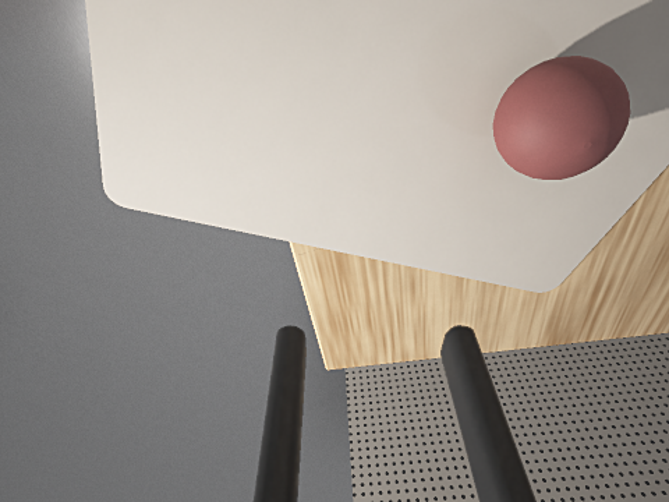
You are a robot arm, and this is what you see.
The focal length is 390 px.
(1) hey which is further back, the spot at pixel (337, 303) or the ball located at (562, 117)
Solution: spot at pixel (337, 303)
(2) Tell me the distance from the viewpoint to the spot at pixel (197, 478). (in mm)
Solution: 2402
(3) How far is the spot at pixel (163, 137) from where the picture was taken in mm?
Solution: 219
